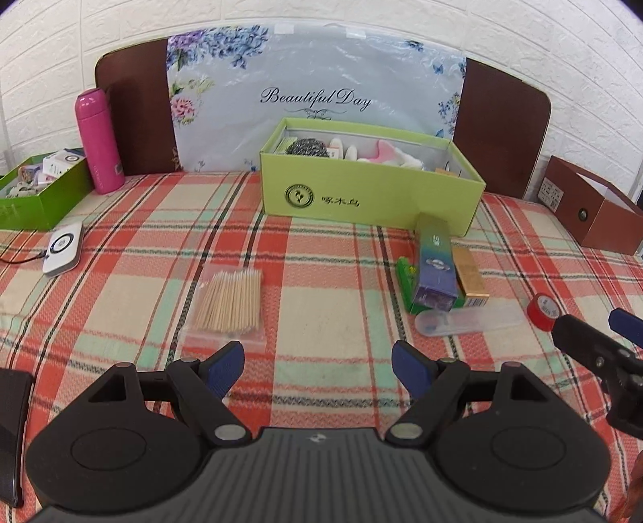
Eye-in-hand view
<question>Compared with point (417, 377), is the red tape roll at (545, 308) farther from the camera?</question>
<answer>yes</answer>
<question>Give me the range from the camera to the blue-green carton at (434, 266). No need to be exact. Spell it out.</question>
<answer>twenty-seven centimetres</answer>
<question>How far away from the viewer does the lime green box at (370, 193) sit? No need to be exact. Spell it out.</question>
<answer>thirty-five centimetres</answer>
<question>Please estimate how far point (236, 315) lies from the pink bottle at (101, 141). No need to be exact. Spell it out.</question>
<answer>forty-one centimetres</answer>
